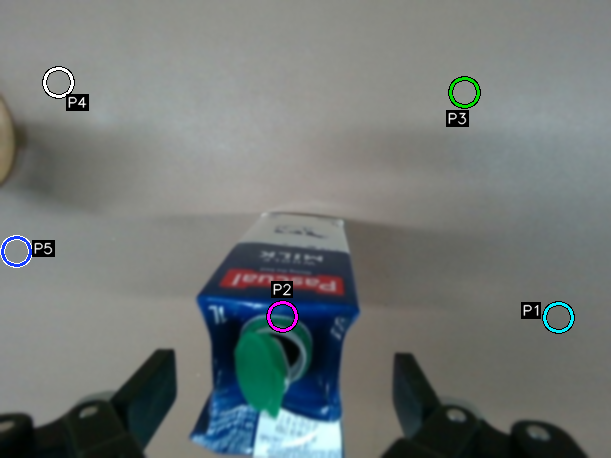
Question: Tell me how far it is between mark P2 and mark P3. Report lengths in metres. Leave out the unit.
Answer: 0.258

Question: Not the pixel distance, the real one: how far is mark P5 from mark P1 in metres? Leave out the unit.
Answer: 0.524

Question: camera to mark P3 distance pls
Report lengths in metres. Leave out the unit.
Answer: 0.306

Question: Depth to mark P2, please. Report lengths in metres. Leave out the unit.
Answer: 0.151

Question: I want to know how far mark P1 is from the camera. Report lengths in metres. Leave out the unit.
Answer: 0.350

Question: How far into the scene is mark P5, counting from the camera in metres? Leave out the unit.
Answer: 0.353

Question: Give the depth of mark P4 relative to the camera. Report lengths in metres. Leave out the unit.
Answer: 0.315

